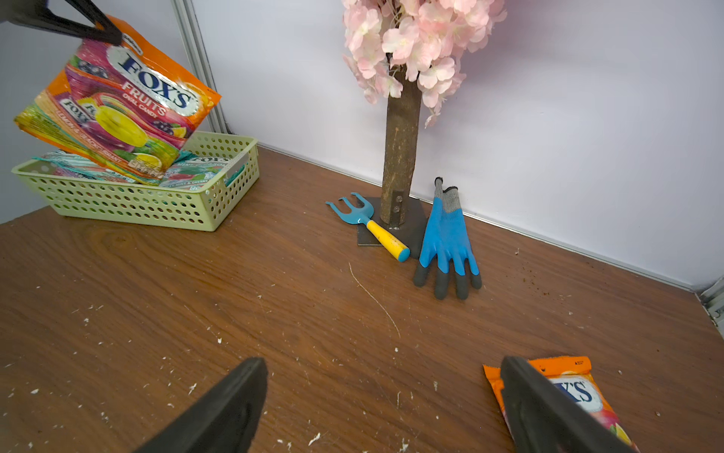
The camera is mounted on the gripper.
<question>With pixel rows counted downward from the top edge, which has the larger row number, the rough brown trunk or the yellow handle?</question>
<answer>The yellow handle</answer>
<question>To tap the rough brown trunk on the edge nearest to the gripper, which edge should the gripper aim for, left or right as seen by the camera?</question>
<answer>Left</answer>
